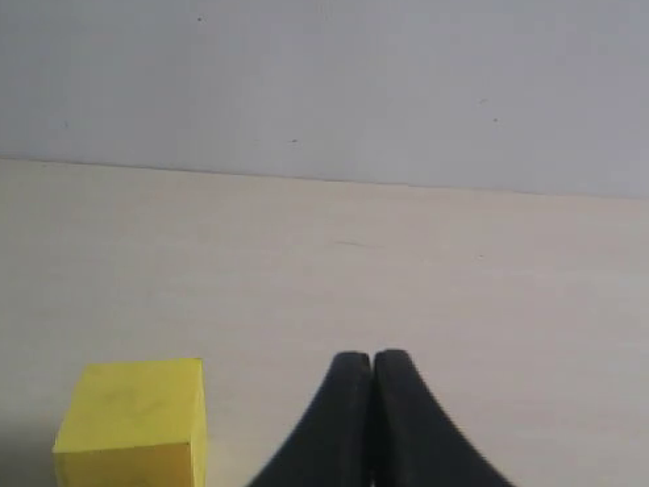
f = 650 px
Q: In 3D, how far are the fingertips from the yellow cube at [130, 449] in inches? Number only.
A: 7.8
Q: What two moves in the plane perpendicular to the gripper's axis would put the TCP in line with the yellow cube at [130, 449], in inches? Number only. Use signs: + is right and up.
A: [-3.9, -4.5]
